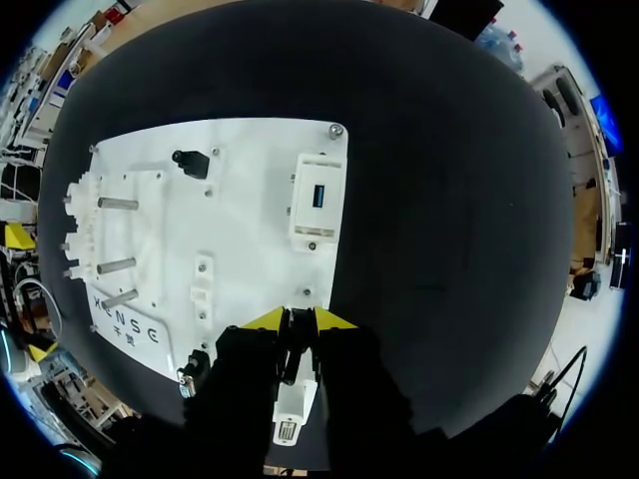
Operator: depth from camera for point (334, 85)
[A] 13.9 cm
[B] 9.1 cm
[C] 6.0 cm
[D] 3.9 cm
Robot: [A]
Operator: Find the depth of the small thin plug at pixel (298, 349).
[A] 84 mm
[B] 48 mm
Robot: [A]
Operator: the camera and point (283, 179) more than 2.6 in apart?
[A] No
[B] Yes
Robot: [B]
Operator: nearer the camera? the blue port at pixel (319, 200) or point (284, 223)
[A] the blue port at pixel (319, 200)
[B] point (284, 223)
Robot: [A]
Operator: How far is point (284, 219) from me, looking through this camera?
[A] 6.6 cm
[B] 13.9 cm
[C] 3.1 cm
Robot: [B]
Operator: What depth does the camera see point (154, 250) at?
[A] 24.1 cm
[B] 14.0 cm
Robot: [B]
